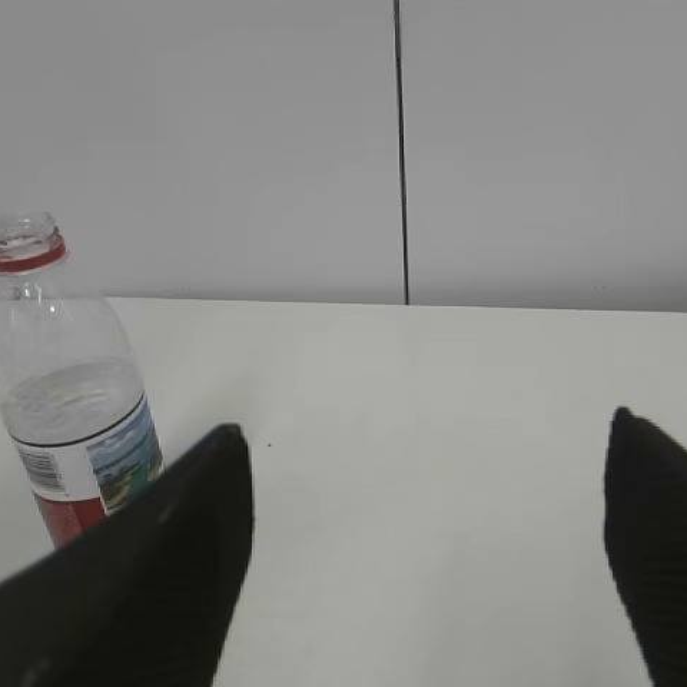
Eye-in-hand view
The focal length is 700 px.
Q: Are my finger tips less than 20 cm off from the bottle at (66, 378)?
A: no
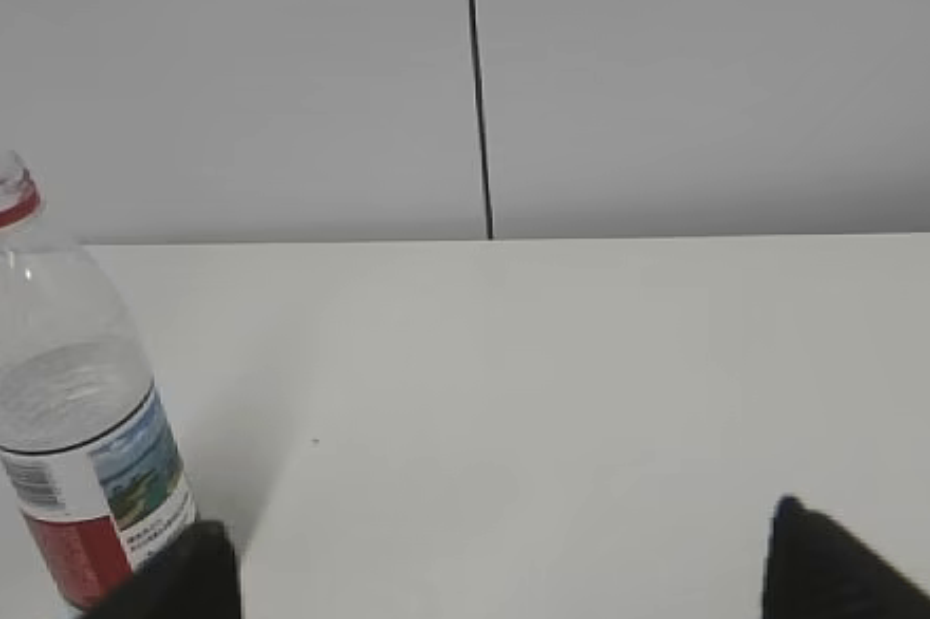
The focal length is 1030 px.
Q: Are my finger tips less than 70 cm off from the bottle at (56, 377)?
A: yes
